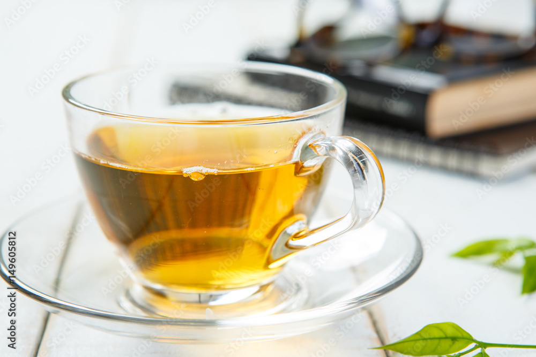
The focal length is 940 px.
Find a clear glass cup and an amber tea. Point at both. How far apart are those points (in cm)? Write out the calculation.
Clear glass cup: at (213, 173), depth ≈ 30.3 cm
Amber tea: at (192, 208), depth ≈ 30.6 cm
Gap across the image ≈ 1.3 cm
Depth gap = 30.6 − 30.3 = 0.3 cm
Straight-line distance = √(gap across the image² + depth gap²) = √(1.3² + 0.3²) = 1.3 cm
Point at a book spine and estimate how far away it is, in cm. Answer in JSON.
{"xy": [385, 103], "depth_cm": 52.2}
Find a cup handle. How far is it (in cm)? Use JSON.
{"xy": [361, 185], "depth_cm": 29.9}
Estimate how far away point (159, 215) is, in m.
0.31
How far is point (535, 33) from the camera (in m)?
0.57
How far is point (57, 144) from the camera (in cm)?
50.2
